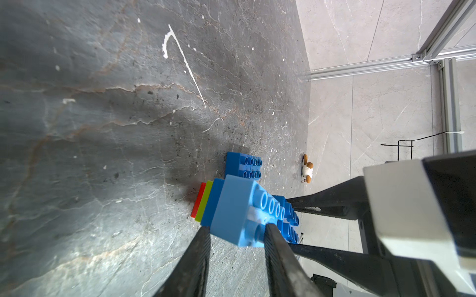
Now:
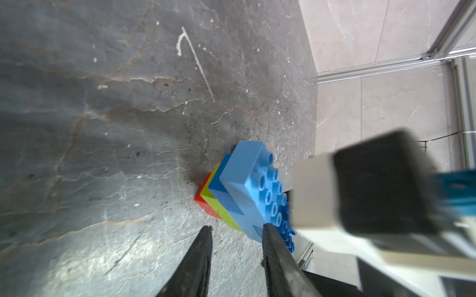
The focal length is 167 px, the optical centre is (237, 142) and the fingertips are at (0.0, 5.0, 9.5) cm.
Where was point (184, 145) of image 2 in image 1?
[172, 159]
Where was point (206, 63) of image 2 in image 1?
[196, 65]
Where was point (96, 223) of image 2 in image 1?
[65, 262]
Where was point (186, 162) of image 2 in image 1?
[174, 177]
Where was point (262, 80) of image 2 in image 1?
[257, 80]
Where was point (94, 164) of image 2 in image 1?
[61, 194]
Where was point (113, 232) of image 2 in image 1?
[88, 268]
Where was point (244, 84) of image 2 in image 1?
[238, 86]
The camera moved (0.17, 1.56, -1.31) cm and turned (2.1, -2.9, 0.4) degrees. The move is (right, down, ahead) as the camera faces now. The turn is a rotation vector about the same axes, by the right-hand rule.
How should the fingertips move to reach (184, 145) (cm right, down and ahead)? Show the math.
Match in image 1: (172, 159)
Lens distortion: small
With the camera's turn undone = (172, 159) rotated by (-2.1, 2.9, -0.4) degrees = (181, 165)
Shift in y = 165 - 145 = 20 px
Pixels from centre = 165 - 142 = 23 px
Depth = (focal length · move down - pixels from centre · move ahead) / shift = (167 · 1.56 - 23 · (-1.31)) / 20 = (260.52 - (-30.13)) / 20 = 290.65 / 20 = 14.5 cm
Right of the camera = (x - centre x) · depth / focal length = (184 - 237) · 14.5 / 167 = -4.6 cm
Down from the camera = (y - centre y) · depth / focal length = (145 - 142) · 14.5 / 167 = 0.3 cm
From the fingertips = (right, down, depth) - fingertips = (-4.6, 0.3, 14.5) - (0.0, 5.0, 9.5) = (-4.6, -4.7, 5.0) cm
Between the fingers? no
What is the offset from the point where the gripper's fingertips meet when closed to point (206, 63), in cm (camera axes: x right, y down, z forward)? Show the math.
Match in image 1: (196, 65)
Lens distortion: small
With the camera's turn undone = (196, 65) rotated by (-2.1, 2.9, -0.4) degrees = (205, 73)
Shift in y = 73 - 63 = 10 px
Pixels from centre = 73 - 142 = -69 px
Depth = (focal length · move down - pixels from centre · move ahead) / shift = (167 · 1.56 - (-69) · (-1.31)) / 10 = (260.52 - 90.39) / 10 = 170.13 / 10 = 17.0 cm
Right of the camera ≈ -3.2 cm
Down from the camera ≈ -7.6 cm
From the fingertips = (right, down, depth) - fingertips = (-3.2, -7.6, 17.0) - (0.0, 5.0, 9.5) = (-3.2, -12.6, 7.5) cm
Between the fingers? no
